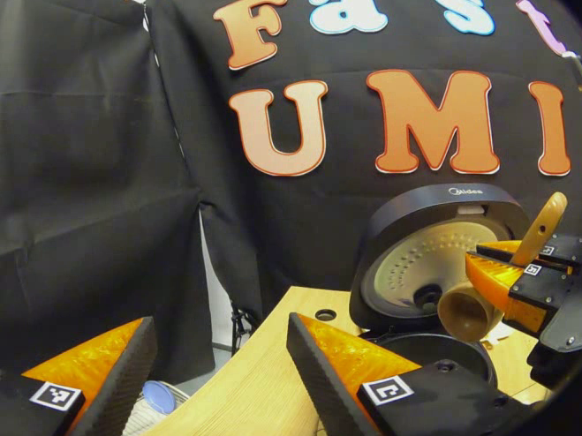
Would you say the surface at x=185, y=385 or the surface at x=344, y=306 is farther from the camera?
surface at x=185, y=385
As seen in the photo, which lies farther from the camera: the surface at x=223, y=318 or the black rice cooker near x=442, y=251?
surface at x=223, y=318
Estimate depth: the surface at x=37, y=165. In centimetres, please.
40.2
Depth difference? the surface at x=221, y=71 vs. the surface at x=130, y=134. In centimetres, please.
13.4
